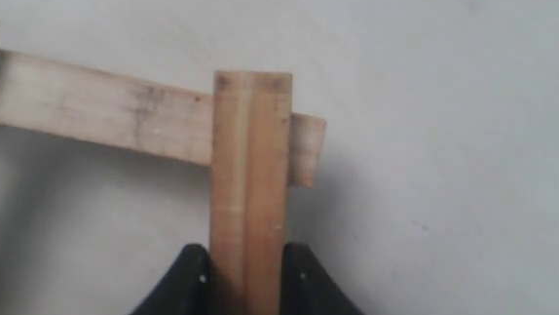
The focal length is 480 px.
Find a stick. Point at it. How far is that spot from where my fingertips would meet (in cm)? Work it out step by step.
Where the fingertips would meet: at (246, 281), depth: about 12.0 cm
Stick: at (253, 100), depth: about 9.7 cm
Forward = object depth - fingertip depth = 9.7 - 12.0 = -2.3 cm
Right of the fingertips: about 0.1 cm
Down from the fingertips: about -4.3 cm
Total distance = sqrt(forward^2 + right^2 + down^2) = sqrt((-2.3)^2 + 0.1^2 + (-4.3)^2) = 4.9 cm
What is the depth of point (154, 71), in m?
0.151
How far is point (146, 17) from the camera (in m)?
0.150
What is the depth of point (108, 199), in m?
0.153
